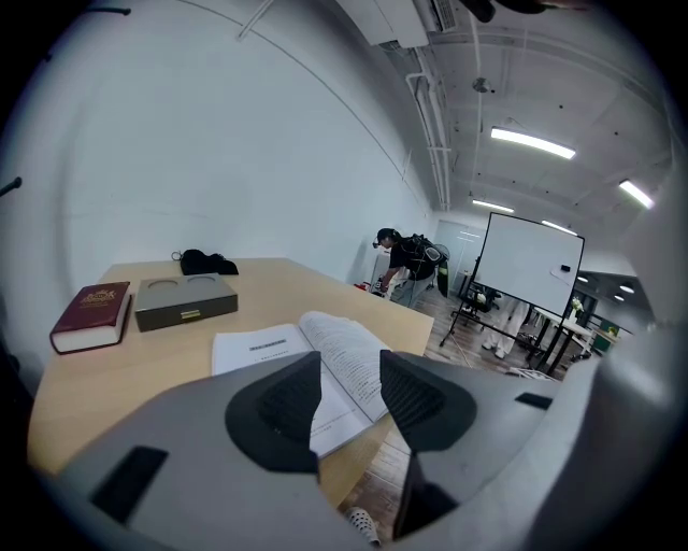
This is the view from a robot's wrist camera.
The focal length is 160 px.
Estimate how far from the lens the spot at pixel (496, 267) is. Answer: Roughly 153.1 cm
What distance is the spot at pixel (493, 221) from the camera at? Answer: Roughly 152.0 cm
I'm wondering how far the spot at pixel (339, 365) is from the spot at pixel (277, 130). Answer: Roughly 120.2 cm
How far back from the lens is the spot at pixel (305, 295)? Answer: Roughly 57.7 cm
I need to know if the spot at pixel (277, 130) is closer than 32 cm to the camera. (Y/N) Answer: N
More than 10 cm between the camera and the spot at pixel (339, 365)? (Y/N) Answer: Y
